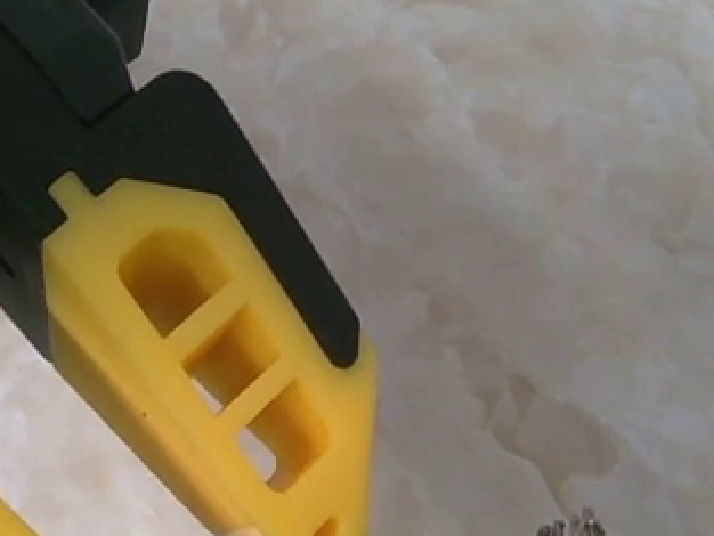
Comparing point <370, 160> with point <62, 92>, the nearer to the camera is point <62, 92>.
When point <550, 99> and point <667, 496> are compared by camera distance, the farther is point <550, 99>.
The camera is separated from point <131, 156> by 3.9 inches.
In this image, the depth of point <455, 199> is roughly 12.4 inches.
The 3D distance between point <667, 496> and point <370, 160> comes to 5.9 inches.
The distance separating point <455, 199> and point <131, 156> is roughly 8.8 inches.
